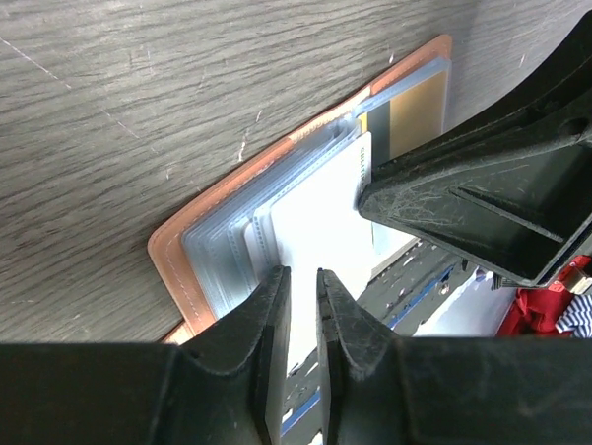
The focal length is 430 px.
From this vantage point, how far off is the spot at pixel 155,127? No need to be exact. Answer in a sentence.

The image puts the spot at pixel 155,127 at a depth of 4 inches.

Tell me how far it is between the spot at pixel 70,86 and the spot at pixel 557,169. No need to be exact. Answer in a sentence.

The segment joining the spot at pixel 70,86 and the spot at pixel 557,169 has a length of 6 inches.

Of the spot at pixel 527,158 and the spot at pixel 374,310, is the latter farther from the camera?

Yes.

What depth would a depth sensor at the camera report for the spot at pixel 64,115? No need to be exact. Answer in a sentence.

Along the camera's viewing axis, the spot at pixel 64,115 is 4 inches out.

